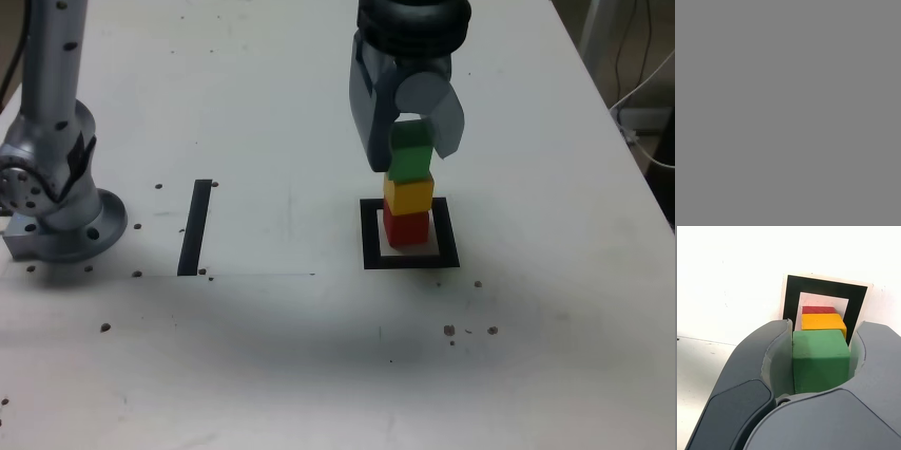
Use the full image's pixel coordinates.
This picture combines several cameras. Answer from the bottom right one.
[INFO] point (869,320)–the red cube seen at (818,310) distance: 7.0 cm
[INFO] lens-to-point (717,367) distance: 29.4 cm
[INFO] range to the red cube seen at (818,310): 22.8 cm
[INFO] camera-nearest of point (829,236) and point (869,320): point (829,236)
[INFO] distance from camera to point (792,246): 20.4 cm
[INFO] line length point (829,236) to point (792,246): 4.2 cm
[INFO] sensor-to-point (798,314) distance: 24.1 cm
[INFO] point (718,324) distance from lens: 25.8 cm
